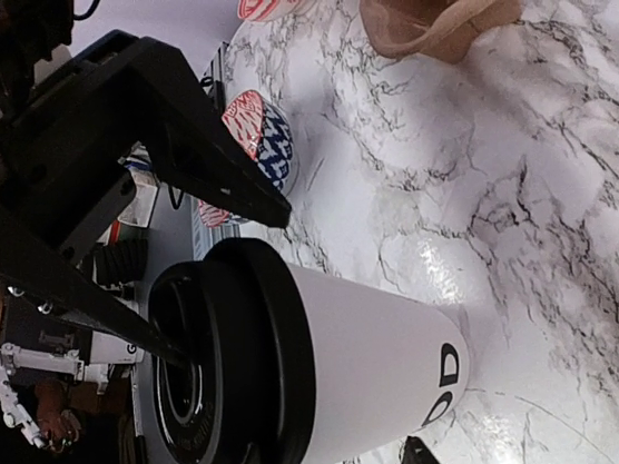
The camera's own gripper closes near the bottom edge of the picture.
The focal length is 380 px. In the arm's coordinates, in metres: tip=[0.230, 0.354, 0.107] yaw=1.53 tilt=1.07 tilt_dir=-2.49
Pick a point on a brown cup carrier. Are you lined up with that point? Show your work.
Brown cup carrier: at (436, 28)
Spot straight below the gripper: (492, 416)
Gap right in the image ≈ 0.027 m, ignoring height (the point only appears left of the landing spot because of the viewpoint)
Gap up in the image ≈ 0.174 m
Image right, in the arm's axes = (cos(yaw), sin(yaw)) = (cos(1.53), sin(1.53)) = (0.041, 0.999)
Image up, in the arm's axes = (-sin(yaw), cos(yaw)) = (-0.999, 0.041)
Move = gap right × image right + gap up × image up = 0.027 × (0.041, 0.999) + 0.174 × (-0.999, 0.041) = (-0.173, 0.034) m
New position = tip + move = (0.230, 0.354) + (-0.173, 0.034) = (0.057, 0.388) m
Distance to move = √((-0.173)² + 0.034²) = 0.176 m
Lined up (within 0.02 m)? 0.176 ≥ 0.02, so no
